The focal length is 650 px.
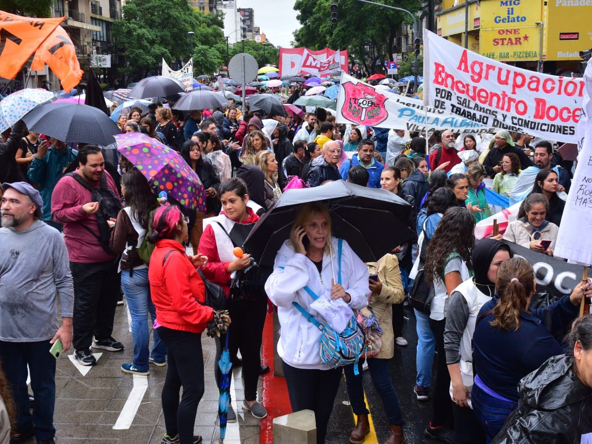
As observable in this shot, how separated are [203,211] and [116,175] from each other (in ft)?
7.28

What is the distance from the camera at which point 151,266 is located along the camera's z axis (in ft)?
14.3

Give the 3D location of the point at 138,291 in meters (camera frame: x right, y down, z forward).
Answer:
(-1.40, 0.62, 5.77)

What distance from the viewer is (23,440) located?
483 cm

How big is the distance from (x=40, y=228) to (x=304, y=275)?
6.35ft

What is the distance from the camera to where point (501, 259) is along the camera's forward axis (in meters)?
4.08

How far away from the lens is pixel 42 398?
4487 millimetres

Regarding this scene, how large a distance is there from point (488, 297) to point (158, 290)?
2138 millimetres

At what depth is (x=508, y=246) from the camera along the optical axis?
4282 mm

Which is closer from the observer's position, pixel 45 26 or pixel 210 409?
pixel 210 409

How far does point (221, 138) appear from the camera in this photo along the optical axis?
47.7 ft

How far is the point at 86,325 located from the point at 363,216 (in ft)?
10.7

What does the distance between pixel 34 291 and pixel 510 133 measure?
8.50m

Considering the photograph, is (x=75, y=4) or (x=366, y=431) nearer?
(x=366, y=431)

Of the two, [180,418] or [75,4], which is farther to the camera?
[75,4]

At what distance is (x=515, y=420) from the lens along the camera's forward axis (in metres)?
2.90

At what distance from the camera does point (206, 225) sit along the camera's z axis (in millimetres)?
4868

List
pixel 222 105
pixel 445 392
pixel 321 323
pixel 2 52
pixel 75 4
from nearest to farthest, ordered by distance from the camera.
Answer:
pixel 321 323
pixel 445 392
pixel 2 52
pixel 222 105
pixel 75 4

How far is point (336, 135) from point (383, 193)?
10.3 m

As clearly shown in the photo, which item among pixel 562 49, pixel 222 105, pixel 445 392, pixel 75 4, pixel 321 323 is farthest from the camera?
pixel 75 4

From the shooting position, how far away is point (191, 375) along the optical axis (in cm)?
437

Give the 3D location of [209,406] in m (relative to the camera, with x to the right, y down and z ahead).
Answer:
(-0.72, 1.54, 5.43)

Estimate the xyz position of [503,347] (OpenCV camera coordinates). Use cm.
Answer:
(111, 67, 350)
